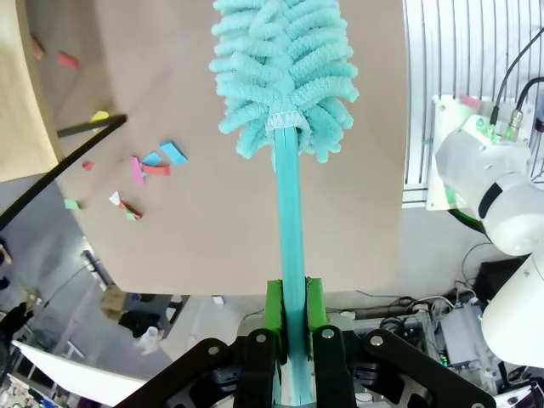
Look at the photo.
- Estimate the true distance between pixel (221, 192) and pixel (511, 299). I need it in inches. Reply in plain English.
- The vector from pixel (221, 192) to pixel (511, 299) has a length of 17.1 inches.
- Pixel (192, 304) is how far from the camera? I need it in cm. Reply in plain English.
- Along the camera's viewing axis, pixel (192, 304) is 210.3 centimeters out.
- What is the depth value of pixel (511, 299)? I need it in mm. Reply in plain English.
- The range from the camera to pixel (511, 299) is 285 millimeters.
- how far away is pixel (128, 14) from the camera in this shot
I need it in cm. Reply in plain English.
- From where the picture was taken, pixel (128, 14) is about 32.1 centimeters away.
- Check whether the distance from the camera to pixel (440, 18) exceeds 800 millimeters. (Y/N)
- N
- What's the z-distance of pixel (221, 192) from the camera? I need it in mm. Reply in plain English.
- Measured from the camera, pixel (221, 192) is 471 millimeters away.
